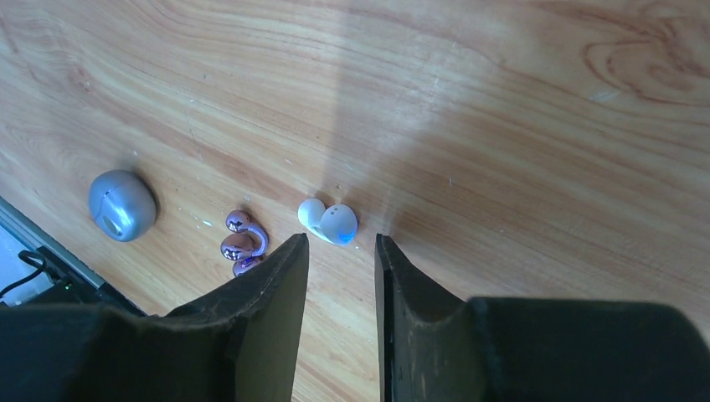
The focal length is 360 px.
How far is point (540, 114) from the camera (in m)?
0.101
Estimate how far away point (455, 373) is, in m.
0.035
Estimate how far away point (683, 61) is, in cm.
8.0
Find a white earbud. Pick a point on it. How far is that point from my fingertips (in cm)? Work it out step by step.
Where the fingertips would meet: at (336, 242), depth ≈ 14.9 cm
White earbud: at (331, 222), depth ≈ 15.1 cm
Forward = object depth - fingertip depth = 15.1 - 14.9 = 0.2 cm
Right of the fingertips ≈ -0.2 cm
Down from the fingertips ≈ -0.8 cm
Total distance = sqrt(forward^2 + right^2 + down^2) = sqrt(0.2^2 + (-0.2)^2 + (-0.8)^2) = 0.8 cm
